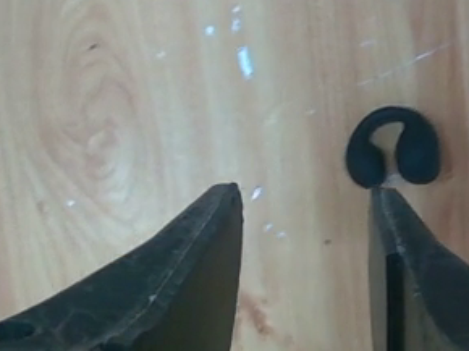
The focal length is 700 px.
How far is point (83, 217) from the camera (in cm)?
20.8
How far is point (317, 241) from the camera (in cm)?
20.5
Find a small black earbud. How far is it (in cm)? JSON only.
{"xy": [419, 144], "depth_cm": 19.0}
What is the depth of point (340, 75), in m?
0.197
